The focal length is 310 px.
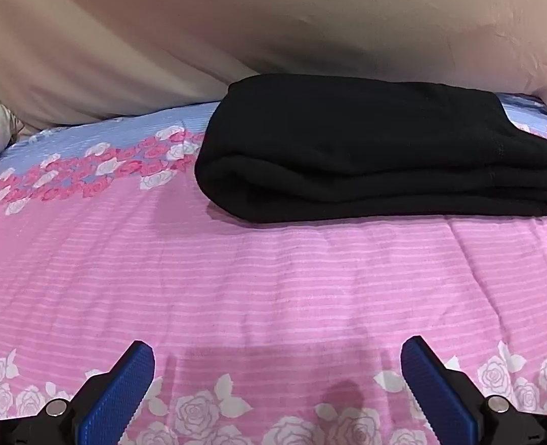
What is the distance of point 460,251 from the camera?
178 millimetres

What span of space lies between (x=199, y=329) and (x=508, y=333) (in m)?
0.170

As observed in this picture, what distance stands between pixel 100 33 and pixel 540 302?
521 millimetres

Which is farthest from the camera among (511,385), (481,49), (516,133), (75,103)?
(75,103)

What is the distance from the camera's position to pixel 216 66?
1.193 feet

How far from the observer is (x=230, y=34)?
31.3 cm

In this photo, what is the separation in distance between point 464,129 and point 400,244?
4.50 inches

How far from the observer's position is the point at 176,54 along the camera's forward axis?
0.347 m

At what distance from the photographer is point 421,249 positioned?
0.597ft

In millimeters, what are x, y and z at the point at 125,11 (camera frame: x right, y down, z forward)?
(-177, -260, 282)

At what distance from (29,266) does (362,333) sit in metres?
0.251

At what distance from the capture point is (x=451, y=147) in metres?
0.182

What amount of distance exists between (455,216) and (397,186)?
58mm

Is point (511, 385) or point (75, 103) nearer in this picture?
point (511, 385)

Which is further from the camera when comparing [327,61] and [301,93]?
[327,61]

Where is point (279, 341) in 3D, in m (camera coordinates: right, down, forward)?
(0.003, 0.057, 0.141)

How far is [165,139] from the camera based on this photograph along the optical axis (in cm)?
34.2

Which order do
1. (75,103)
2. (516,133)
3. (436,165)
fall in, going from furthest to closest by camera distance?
(75,103) → (516,133) → (436,165)

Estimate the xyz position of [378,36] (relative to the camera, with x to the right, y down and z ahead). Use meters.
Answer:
(0.117, -0.214, 0.294)

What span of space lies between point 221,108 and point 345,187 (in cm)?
11.2

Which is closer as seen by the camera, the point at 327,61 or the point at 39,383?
the point at 39,383

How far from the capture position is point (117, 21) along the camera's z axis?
0.971ft

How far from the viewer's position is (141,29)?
0.308m
